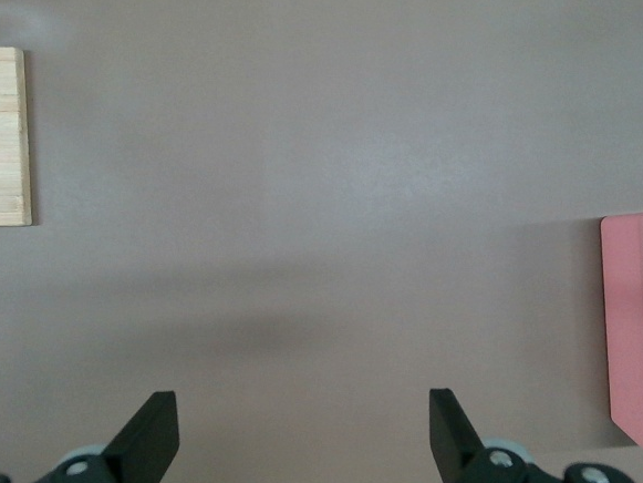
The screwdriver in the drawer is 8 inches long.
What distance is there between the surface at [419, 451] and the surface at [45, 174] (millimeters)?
660mm.
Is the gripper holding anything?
No, nothing.
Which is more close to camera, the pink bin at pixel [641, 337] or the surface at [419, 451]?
The pink bin at pixel [641, 337].
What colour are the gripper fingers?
Black
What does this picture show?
A mostly bare grey surface with a pale wooden piece at the left edge, a pink object at the right edge, and two black gripper fingers at the bottom.
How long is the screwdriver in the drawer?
The screwdriver in the drawer is 8 inches long.
